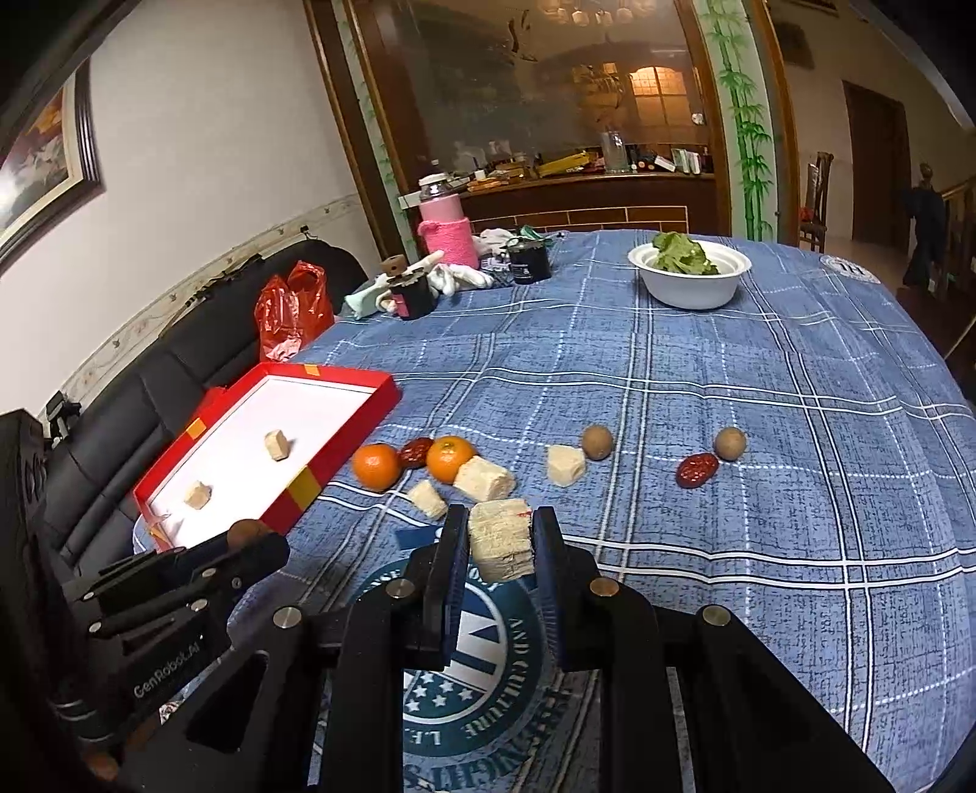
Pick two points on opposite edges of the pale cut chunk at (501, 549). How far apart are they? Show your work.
True span ≈ 2.7 cm
Endpoints: (498, 499), (504, 581)
Span in the image = √((504 − 498)² + (581 − 499)²) = 82 px
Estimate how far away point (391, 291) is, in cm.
48.9
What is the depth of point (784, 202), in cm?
80.7
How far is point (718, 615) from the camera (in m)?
0.063
